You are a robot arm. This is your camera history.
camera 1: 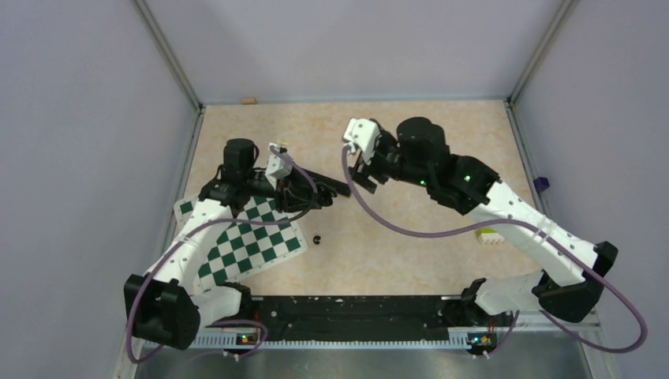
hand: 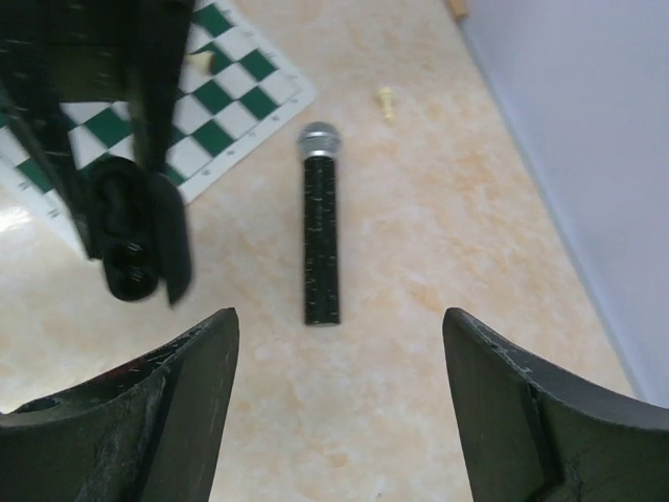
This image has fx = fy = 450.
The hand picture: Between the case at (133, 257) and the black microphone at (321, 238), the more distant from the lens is the black microphone.
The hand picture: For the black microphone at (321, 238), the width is 36 mm.
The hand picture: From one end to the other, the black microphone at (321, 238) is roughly 225 mm.
